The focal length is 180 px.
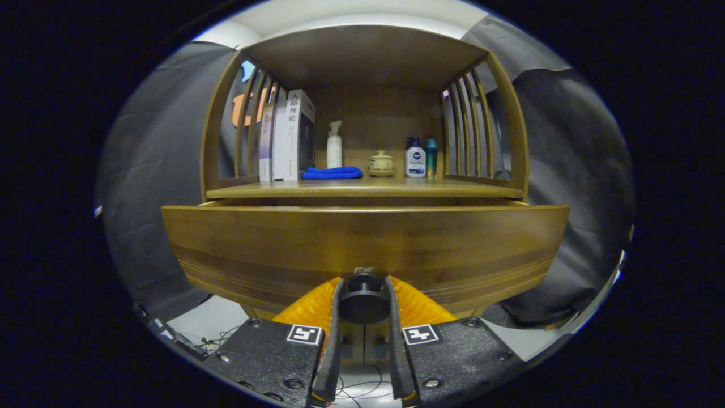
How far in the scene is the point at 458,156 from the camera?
44.7 centimetres

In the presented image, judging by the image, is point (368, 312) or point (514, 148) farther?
point (514, 148)

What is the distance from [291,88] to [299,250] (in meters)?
0.63

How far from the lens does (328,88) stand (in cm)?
48.3

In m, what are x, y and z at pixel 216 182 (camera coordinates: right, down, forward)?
(-0.274, -0.051, 0.239)

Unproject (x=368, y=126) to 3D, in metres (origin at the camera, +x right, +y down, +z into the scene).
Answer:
(0.002, -0.292, 0.525)

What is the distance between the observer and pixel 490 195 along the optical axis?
0.23 meters

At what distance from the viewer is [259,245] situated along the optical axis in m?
0.14

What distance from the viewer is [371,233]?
13.9 cm

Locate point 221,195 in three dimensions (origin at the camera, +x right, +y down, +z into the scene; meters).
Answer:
(-0.233, -0.020, 0.219)

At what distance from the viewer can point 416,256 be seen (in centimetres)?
14.4

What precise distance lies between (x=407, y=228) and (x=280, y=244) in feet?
0.35

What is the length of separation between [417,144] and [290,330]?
564 mm

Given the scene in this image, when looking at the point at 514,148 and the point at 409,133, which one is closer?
the point at 514,148

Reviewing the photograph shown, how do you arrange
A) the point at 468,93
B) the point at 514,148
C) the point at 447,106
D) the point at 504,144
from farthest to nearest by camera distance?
the point at 504,144 → the point at 447,106 → the point at 468,93 → the point at 514,148

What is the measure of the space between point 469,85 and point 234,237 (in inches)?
22.61

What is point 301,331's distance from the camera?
0.202 feet

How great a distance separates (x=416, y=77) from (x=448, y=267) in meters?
0.58

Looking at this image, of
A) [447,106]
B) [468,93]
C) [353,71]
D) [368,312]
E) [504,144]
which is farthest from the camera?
[504,144]

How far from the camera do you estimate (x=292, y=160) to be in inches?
15.08

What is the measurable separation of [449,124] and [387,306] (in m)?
0.58

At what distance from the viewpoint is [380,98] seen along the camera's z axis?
50.2 cm
